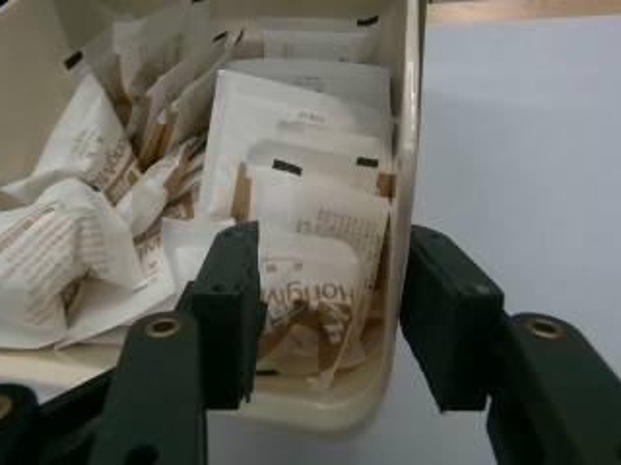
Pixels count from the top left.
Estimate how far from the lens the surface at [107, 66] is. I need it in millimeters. 156 millimeters
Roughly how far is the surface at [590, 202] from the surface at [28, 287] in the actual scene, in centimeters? 22.4 centimeters
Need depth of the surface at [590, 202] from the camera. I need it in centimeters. 19.8 centimeters
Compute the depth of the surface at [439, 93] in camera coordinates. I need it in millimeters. 272 millimeters
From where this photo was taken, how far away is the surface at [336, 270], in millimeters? 112 millimeters
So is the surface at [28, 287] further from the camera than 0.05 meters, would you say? Yes
